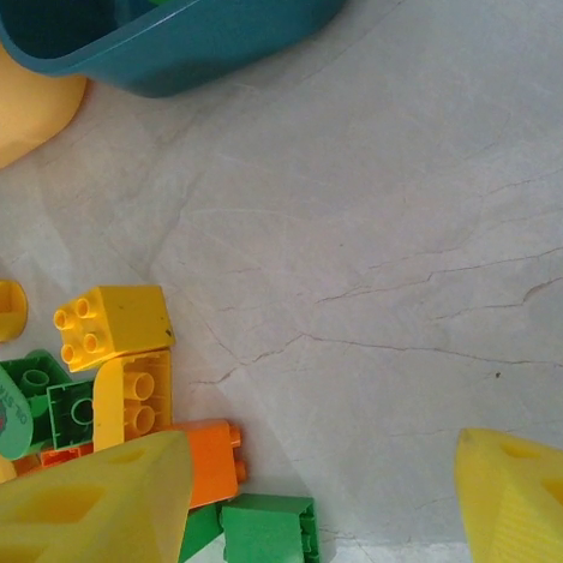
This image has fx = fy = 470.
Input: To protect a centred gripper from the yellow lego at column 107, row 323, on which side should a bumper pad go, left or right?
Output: Left
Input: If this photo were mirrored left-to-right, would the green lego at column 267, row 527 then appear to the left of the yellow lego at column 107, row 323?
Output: Yes
